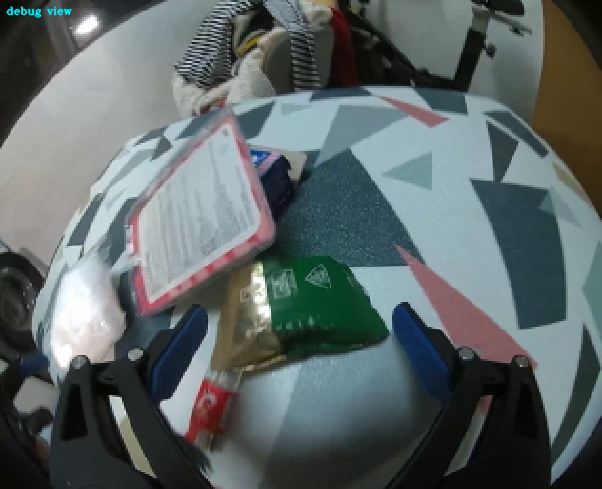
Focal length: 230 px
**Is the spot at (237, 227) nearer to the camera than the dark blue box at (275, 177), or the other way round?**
spot at (237, 227)

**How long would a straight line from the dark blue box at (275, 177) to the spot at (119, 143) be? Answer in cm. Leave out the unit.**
106.3

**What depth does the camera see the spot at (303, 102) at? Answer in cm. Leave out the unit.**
32.9

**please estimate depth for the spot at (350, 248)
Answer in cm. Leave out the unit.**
15.6

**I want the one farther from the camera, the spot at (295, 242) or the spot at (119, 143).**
spot at (119, 143)

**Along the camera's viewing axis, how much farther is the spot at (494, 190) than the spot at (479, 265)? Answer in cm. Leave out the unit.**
3.0

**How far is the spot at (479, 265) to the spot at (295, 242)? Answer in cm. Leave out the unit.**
13.5

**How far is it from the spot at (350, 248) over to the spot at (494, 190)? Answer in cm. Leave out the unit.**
15.3

